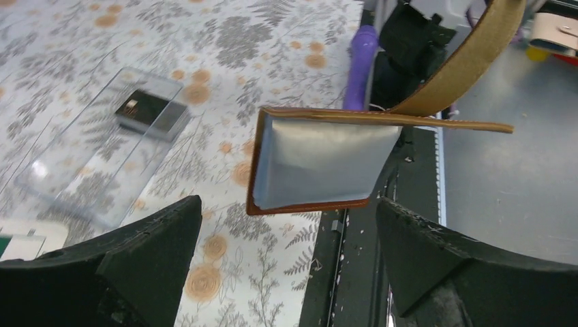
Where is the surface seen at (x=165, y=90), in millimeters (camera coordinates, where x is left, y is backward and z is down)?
(201, -470, -122)

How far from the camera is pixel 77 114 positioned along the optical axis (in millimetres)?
434

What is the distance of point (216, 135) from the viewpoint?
432 millimetres

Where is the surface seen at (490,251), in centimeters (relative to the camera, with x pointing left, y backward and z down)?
(-5.5, -7.9, 2.3)

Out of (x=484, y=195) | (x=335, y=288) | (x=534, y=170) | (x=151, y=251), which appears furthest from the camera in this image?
(x=534, y=170)

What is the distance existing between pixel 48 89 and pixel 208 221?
1.143ft

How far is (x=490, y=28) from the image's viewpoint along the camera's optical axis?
0.300 feet

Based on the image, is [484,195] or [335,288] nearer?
[335,288]

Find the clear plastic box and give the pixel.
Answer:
(88, 171)

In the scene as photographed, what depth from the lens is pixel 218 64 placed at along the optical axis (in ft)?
1.68

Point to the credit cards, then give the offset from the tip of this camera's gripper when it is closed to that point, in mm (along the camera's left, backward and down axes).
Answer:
(150, 112), offset (196, -264, -95)

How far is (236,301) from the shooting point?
0.32m

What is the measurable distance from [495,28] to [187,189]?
36.2cm

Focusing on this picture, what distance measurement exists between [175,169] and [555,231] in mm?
515

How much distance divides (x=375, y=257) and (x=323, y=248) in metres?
0.06

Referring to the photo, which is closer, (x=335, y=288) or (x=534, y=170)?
(x=335, y=288)

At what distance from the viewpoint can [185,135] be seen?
0.43m

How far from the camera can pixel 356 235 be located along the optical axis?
0.37 metres

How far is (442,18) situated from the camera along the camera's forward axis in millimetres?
345

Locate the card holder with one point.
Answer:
(320,164)
